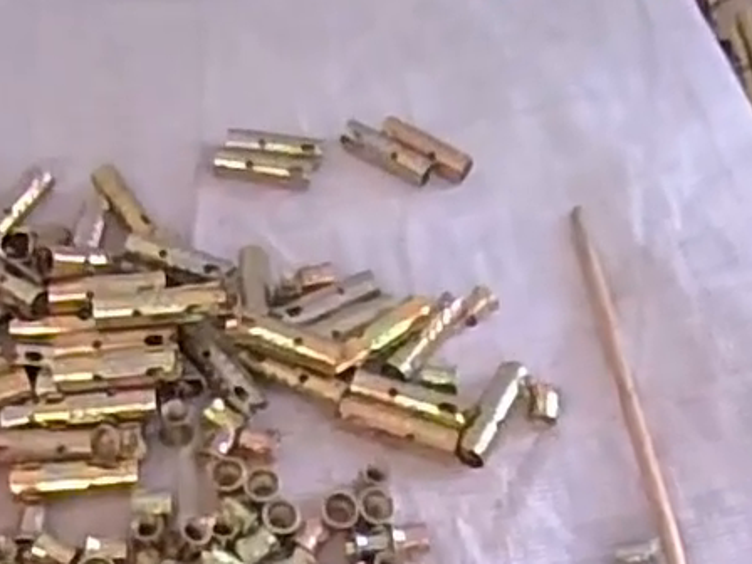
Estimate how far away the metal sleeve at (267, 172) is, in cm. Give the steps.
Edge pixels: (210, 162), (311, 176)
True span: about 4.1 cm
Span in pixels = sqrt((311 - 210)^2 + (176 - 162)^2) = 102 px
Focal length: about 1040 px
Distance from the camera = focal length * true span / span in pixels = 1040 * 4.1 / 102 = 41.8 cm
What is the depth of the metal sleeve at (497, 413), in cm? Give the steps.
Edge pixels: (519, 361), (465, 464)
True span: about 3.9 cm
Span in pixels = sqrt((519 - 465)^2 + (464 - 361)^2) = 116 px
Distance from the camera = focal length * true span / span in pixels = 1040 * 3.9 / 116 = 35.0 cm
